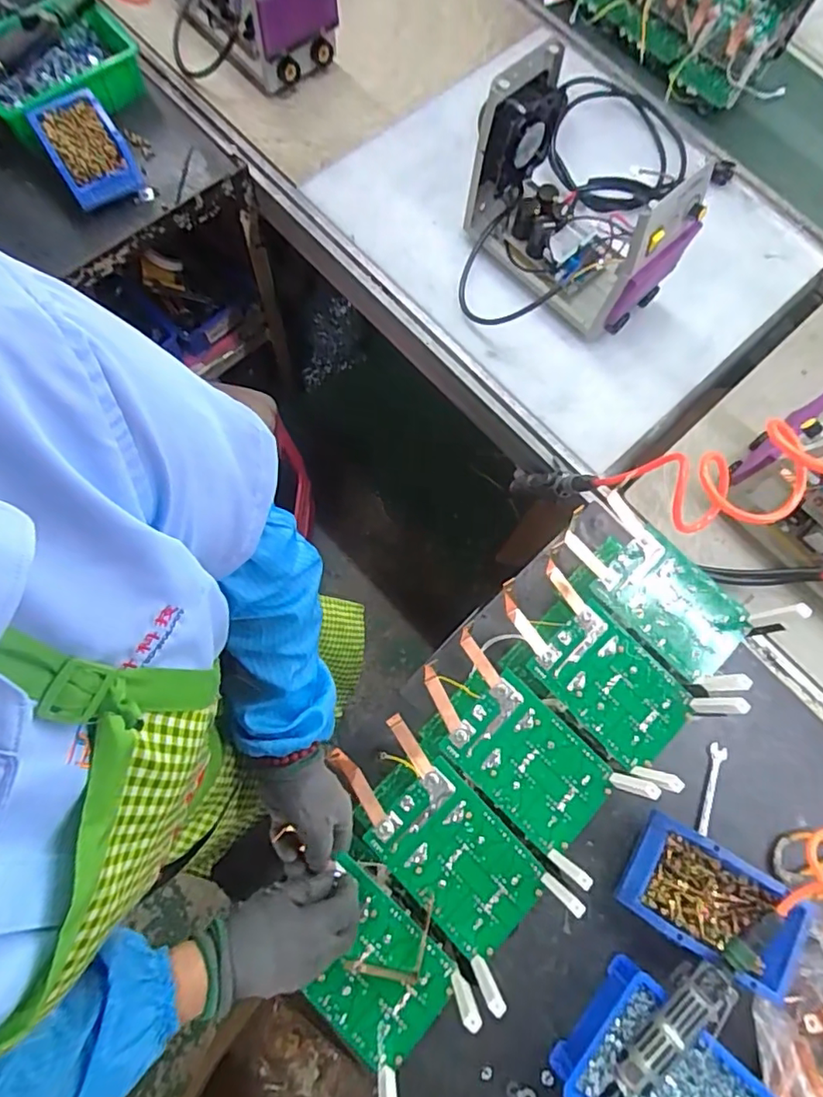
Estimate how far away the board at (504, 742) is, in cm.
61.1
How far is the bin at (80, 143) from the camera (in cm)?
88.6
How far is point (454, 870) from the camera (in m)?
0.566
